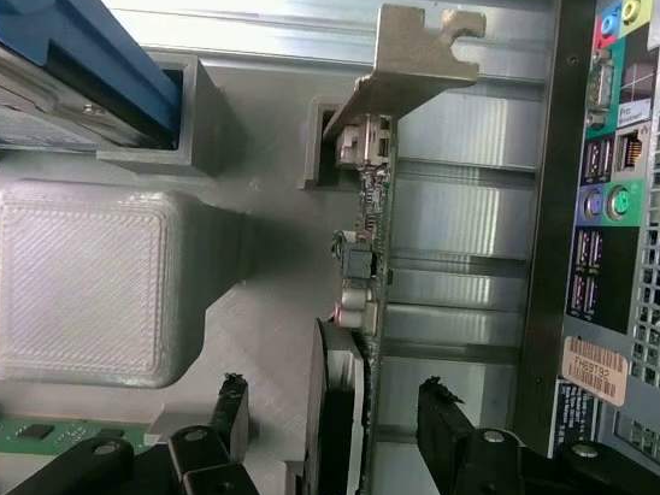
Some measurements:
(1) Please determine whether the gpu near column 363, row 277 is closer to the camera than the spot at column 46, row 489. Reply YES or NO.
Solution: NO
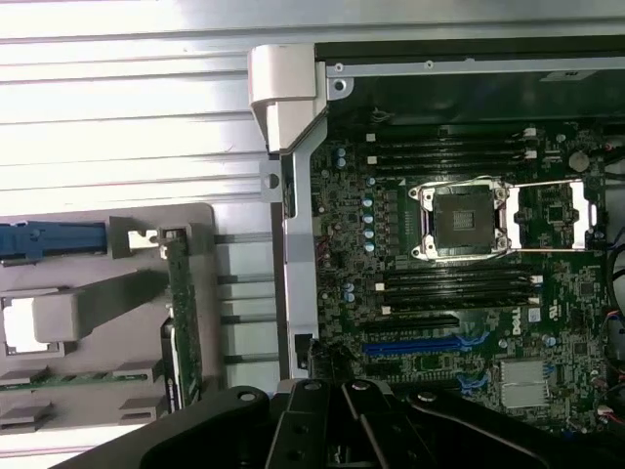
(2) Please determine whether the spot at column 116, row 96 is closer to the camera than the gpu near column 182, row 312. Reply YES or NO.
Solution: NO
